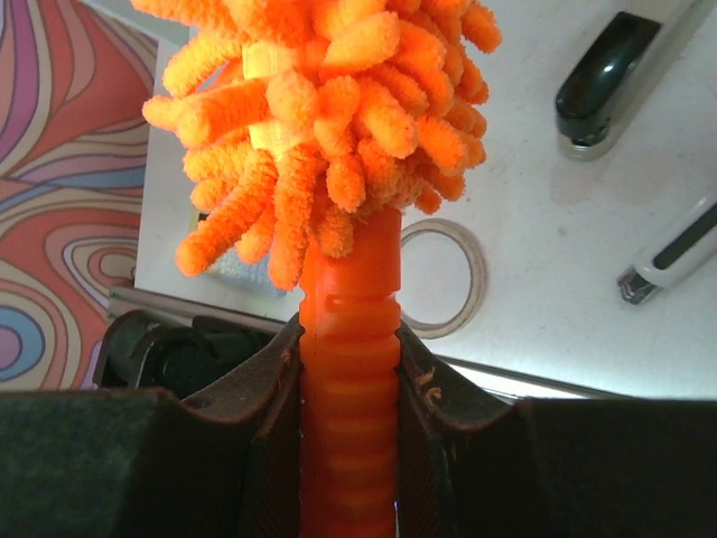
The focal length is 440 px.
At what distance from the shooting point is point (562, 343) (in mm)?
301

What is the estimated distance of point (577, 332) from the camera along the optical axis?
11.67 inches

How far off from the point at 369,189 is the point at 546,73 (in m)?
0.29

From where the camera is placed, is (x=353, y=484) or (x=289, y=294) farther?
(x=289, y=294)

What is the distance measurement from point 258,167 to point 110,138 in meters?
0.66

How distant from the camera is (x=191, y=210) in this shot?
0.55 meters

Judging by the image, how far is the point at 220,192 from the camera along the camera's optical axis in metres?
0.10

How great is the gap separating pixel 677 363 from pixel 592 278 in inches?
2.71

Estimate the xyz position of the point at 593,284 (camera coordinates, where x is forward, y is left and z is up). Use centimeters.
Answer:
(29.3, -15.6, -0.7)

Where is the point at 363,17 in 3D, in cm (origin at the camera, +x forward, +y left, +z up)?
(8.1, -0.1, 4.7)

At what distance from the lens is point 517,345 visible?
1.046 feet

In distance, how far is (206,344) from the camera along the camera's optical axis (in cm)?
38.1

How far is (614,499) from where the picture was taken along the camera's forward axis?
3.0 cm

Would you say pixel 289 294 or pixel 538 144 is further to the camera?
pixel 289 294

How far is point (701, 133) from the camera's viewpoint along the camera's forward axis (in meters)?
0.26

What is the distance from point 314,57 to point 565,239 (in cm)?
26.6

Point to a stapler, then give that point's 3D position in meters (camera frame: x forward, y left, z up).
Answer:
(611, 73), at (0.242, -0.140, 0.110)

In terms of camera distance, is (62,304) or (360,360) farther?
(62,304)
